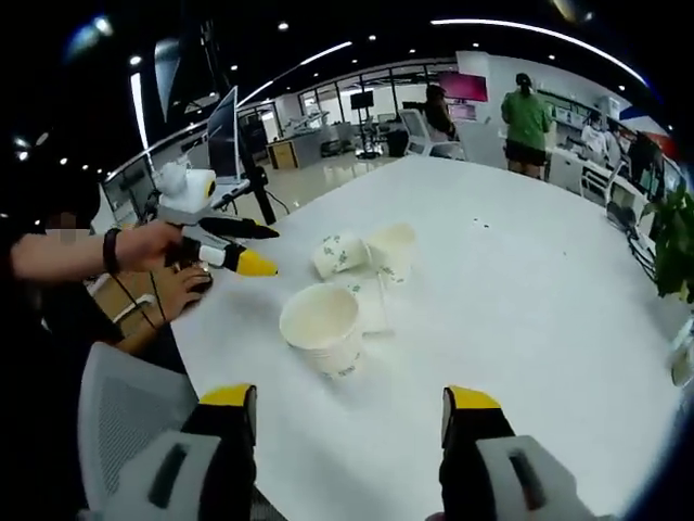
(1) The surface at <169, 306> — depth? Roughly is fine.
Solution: 38 cm
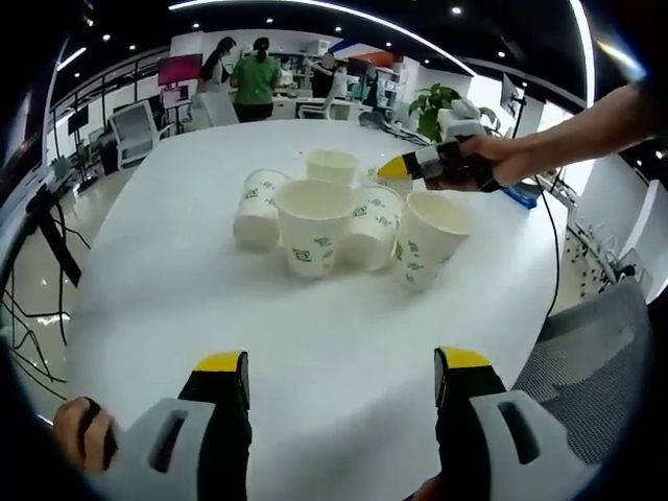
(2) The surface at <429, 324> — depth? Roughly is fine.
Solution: 20 cm
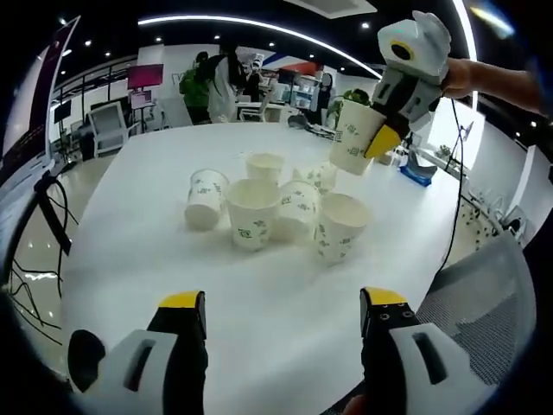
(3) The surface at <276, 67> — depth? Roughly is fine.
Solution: 433 cm
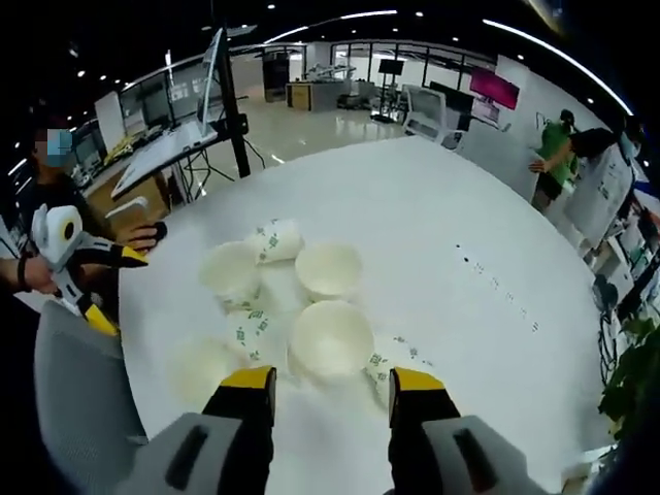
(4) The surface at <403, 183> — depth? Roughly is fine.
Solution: 51 cm
